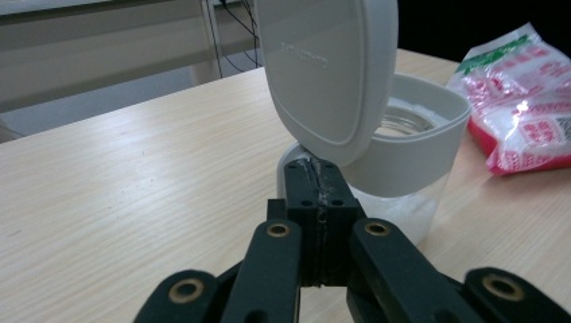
Query: between point (555, 146) and the raised lid near (330, 69) which is further from camera
Tell me briefly.
Result: That's point (555, 146).
Query: Of point (201, 113) and the jar near (410, 154), which sits deeper in the scene? Tell me briefly.
Result: Point (201, 113) is the more distant one.
Query: farther from camera: point (371, 185) than point (381, 259)? Yes or no?
Result: Yes.
Query: Given point (224, 181) and point (529, 28), return the one farther from the camera. Tell me briefly.
Result: Point (529, 28) lies farther out.
Query: Could you check if point (430, 260) is closer to the camera than 8 cm? Yes or no?
Result: No.
